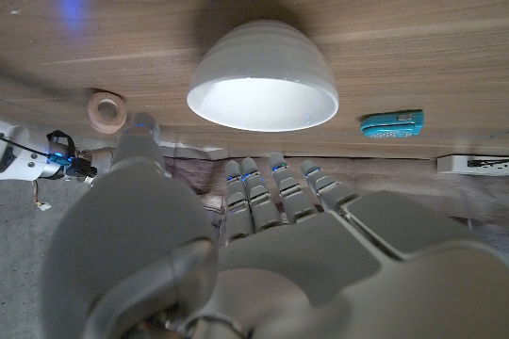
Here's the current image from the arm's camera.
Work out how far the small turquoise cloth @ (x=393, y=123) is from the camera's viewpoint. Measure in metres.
0.340 metres

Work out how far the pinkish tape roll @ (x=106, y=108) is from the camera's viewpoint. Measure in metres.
0.384 metres

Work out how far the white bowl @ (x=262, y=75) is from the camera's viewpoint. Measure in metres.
0.137 metres

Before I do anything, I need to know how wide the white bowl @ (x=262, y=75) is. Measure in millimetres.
105 millimetres

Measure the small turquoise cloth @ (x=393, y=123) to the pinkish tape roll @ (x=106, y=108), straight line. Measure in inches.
19.5 inches

